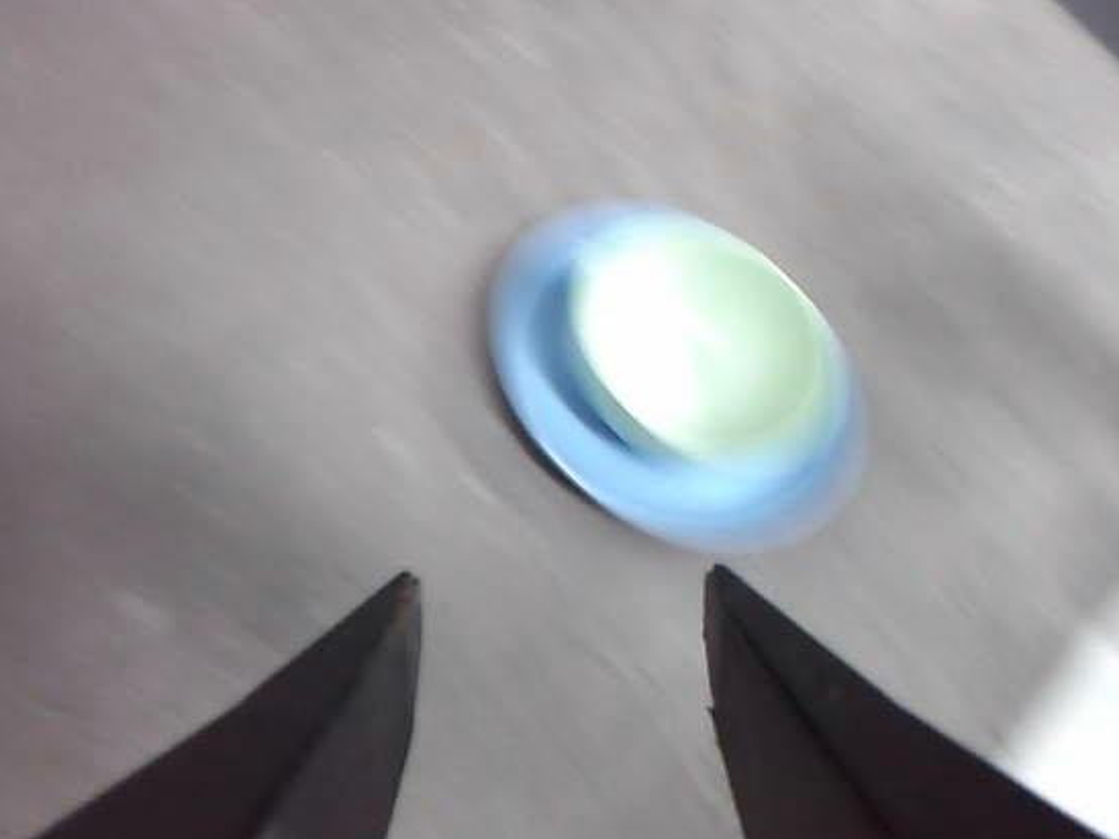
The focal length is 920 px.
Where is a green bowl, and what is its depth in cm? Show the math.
Pixel: (703, 343)
Edges: (574, 336), (825, 336)
Apparent size = 825 - 574 = 251 px
Actual size ≈ 13.4 cm
Distance from the camera = focal length × actual size / apparent size = 920 × 13.4 / 251 = 49.1 cm
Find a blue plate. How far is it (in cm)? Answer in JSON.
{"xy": [758, 501], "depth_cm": 48.3}
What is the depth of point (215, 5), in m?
0.541
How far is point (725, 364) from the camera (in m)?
0.520
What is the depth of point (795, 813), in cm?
8.8
